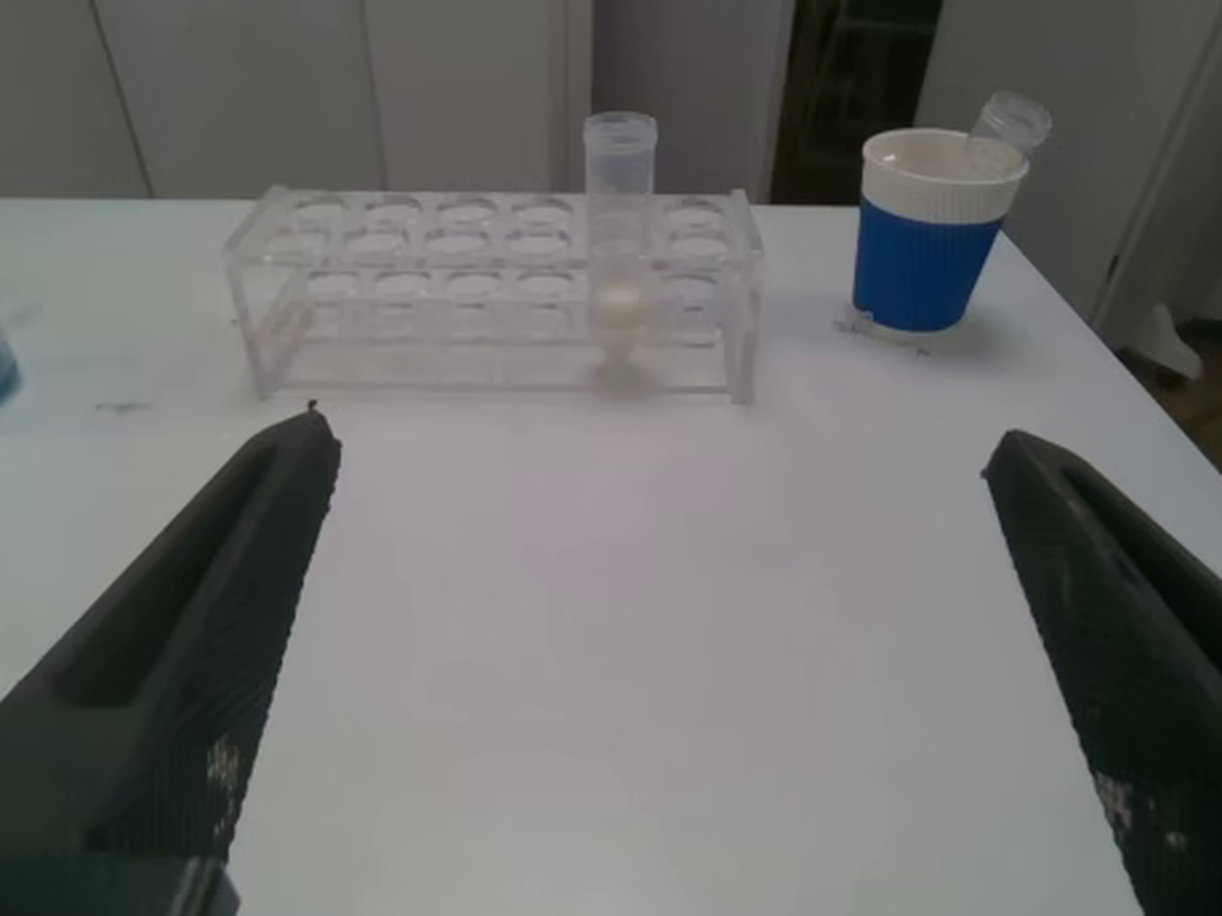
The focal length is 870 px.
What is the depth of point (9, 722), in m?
0.072
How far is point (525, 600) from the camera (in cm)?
31.5
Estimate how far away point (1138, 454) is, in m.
0.384
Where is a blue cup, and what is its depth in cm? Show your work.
Location: (943, 177)
Edge pixels: (932, 334), (947, 132)
Span in the image = sqrt((947 - 932)^2 + (334 - 132)^2) = 203 px
Physical span: about 10.3 cm
Depth = focal length * physical span / span in the image = 870 * 10.3 / 203 = 44.1 cm
